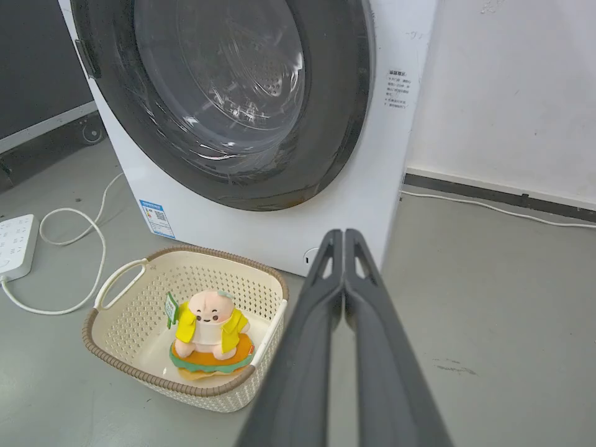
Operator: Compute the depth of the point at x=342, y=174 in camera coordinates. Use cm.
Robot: Maybe 49.9 cm.
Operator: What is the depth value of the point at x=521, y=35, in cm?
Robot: 67.6 cm, roughly.
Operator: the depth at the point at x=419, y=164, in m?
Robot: 0.993 m or so.
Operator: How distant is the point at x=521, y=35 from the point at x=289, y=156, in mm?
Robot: 700 mm or so.
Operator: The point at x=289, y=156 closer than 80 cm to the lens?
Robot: Yes.
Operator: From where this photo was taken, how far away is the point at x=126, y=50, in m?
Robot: Its depth is about 0.524 m.
